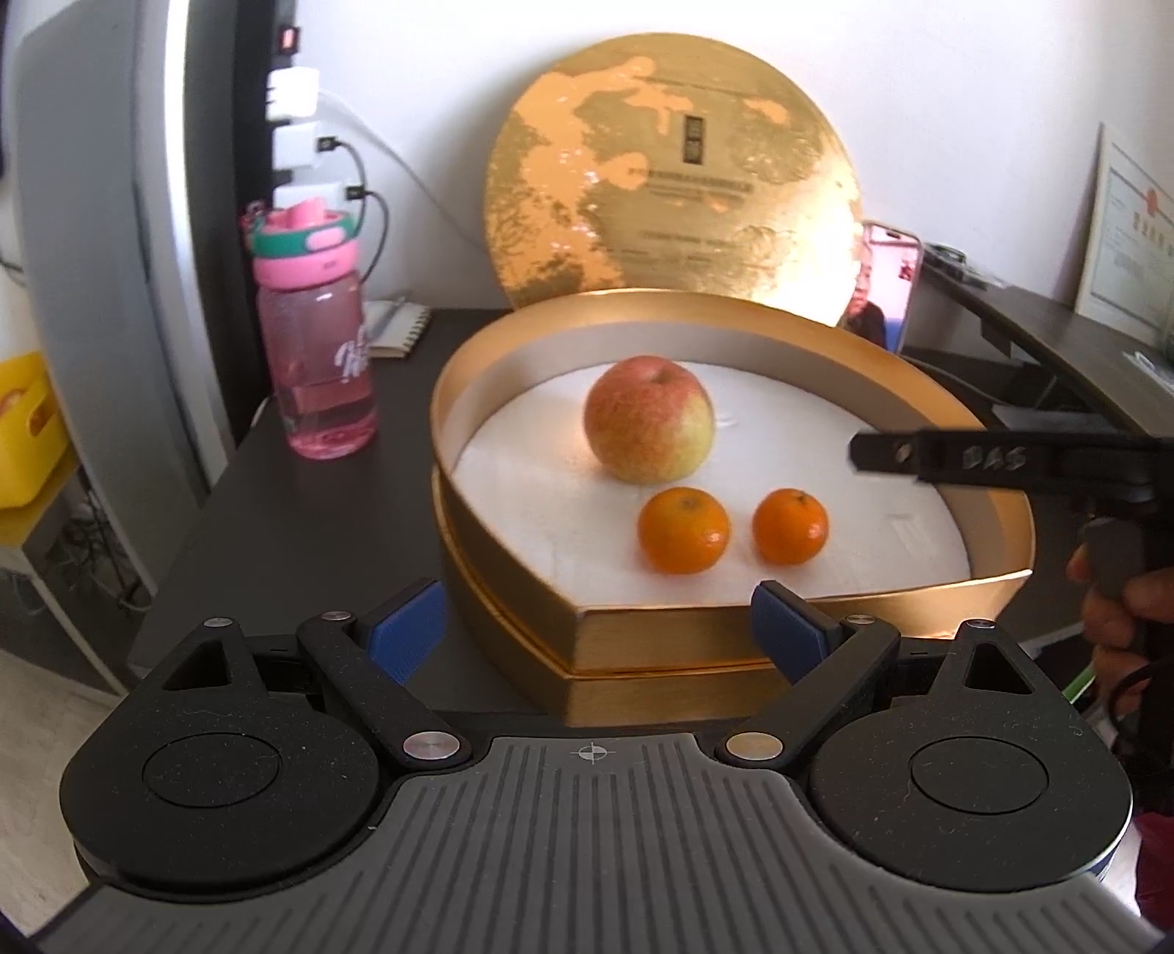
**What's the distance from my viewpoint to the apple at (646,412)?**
The apple at (646,412) lies at roughly 29.8 cm from the camera.

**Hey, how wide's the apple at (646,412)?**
The real-world width of the apple at (646,412) is close to 7.6 cm.

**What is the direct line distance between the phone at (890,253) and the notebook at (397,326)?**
The 3D distance between the phone at (890,253) and the notebook at (397,326) comes to 55.4 cm.

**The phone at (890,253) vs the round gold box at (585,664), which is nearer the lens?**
Out of the phone at (890,253) and the round gold box at (585,664), closest to the camera is the round gold box.

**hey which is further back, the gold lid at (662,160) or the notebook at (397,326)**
Comparing the gold lid at (662,160) with the notebook at (397,326), the object at greater depth is the notebook.

